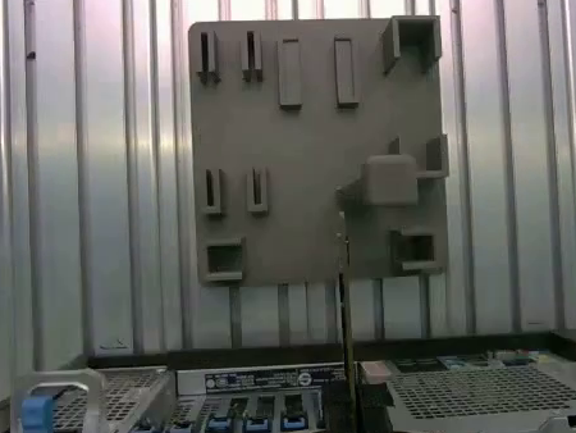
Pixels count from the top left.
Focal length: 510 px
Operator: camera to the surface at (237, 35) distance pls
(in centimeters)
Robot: 42 cm
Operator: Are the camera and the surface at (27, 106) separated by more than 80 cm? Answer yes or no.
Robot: no
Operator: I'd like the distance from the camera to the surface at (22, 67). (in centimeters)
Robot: 43 cm
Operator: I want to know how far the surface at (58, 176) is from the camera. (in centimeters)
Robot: 42 cm
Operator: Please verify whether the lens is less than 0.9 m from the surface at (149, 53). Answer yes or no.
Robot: yes
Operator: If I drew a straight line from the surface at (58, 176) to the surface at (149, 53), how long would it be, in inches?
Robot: 5 in
